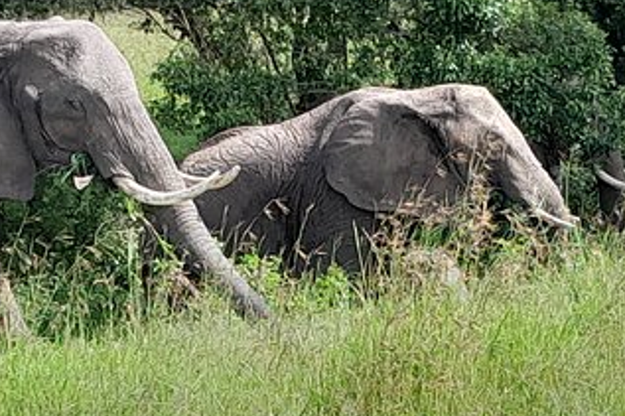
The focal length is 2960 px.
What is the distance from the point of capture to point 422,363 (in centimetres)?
1101

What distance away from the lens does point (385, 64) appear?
26.8 m

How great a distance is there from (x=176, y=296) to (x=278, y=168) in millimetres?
6992

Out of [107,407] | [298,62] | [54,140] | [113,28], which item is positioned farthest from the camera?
[113,28]

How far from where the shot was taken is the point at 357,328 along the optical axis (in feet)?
40.1

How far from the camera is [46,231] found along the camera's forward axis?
61.6 feet

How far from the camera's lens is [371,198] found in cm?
2052

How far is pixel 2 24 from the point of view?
714 inches

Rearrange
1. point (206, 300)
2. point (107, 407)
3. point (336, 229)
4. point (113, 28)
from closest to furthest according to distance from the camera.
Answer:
1. point (107, 407)
2. point (206, 300)
3. point (336, 229)
4. point (113, 28)

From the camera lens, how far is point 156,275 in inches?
680

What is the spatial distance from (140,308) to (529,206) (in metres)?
5.08

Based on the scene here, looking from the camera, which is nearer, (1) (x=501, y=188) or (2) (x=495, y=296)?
(2) (x=495, y=296)

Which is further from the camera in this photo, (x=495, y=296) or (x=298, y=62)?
(x=298, y=62)

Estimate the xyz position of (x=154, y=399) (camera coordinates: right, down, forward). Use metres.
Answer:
(-0.63, 0.76, 11.73)

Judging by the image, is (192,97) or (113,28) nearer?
(192,97)

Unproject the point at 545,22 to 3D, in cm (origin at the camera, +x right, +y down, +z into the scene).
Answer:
(192, -153, 2442)

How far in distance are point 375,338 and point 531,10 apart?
13770 millimetres

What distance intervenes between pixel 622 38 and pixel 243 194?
729cm

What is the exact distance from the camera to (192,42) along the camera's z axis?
31996 millimetres

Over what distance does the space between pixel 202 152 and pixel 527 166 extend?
11.7 ft

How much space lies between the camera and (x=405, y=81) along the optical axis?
25280mm

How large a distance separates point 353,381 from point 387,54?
602 inches

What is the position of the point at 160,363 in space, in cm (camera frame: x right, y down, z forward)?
(-64, 65, 1237)
